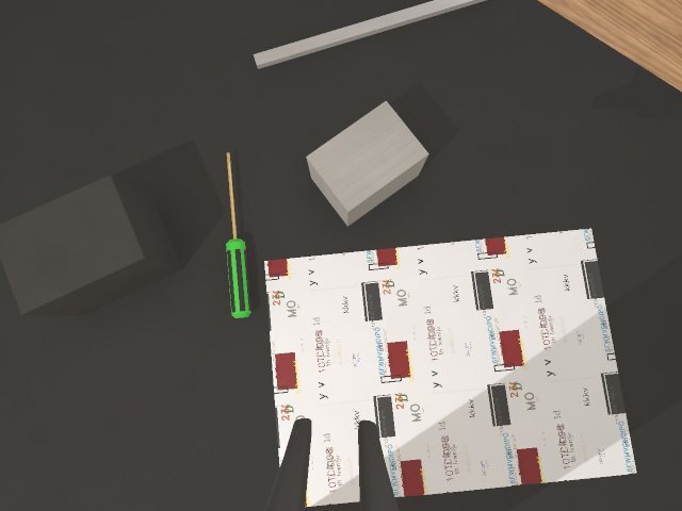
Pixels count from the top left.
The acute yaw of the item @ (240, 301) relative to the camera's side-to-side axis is 83 degrees.
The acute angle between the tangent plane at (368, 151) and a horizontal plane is 0 degrees.
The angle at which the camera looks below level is 82 degrees.
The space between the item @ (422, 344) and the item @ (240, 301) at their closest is 0.015 meters.
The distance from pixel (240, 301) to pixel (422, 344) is 0.162 meters.
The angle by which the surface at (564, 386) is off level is 0 degrees.
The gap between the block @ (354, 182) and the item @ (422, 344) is 0.024 meters.
